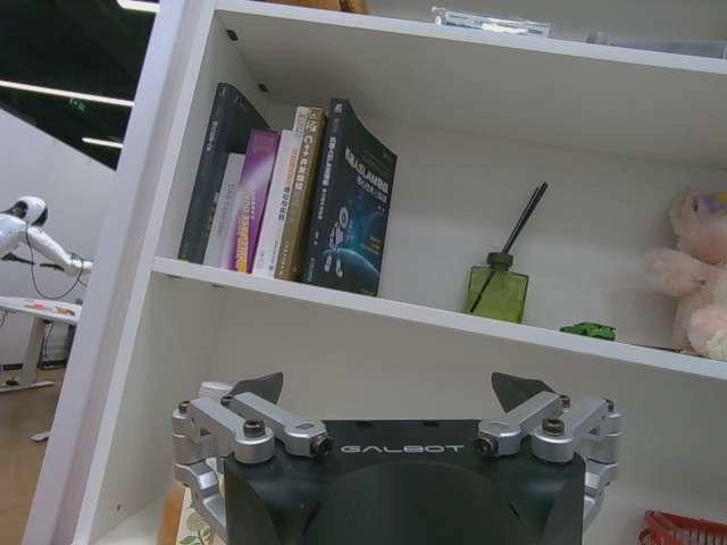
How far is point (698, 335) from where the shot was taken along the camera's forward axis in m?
0.537

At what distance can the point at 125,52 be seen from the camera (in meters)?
5.007

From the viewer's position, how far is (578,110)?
0.613 m

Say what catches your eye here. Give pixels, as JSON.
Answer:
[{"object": "tiny green toy car", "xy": [587, 329]}]

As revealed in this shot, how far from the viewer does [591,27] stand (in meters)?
0.718

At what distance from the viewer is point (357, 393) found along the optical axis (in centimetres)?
71.8

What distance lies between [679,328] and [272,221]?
22.80 inches

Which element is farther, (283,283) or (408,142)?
(408,142)

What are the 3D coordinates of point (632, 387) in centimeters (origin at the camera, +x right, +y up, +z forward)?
(41.2, -16.7, 68.3)

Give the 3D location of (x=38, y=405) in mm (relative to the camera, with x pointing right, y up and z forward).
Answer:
(-2294, -890, 3123)

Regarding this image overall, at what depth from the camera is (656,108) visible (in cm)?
57.5

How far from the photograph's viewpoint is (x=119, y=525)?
1.809ft

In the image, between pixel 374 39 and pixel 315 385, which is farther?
pixel 315 385

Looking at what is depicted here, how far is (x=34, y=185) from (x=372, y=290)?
4.282 meters

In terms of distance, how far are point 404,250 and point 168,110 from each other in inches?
19.48

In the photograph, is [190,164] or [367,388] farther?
[367,388]

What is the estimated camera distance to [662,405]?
0.677m

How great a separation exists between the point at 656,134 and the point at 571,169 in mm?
123
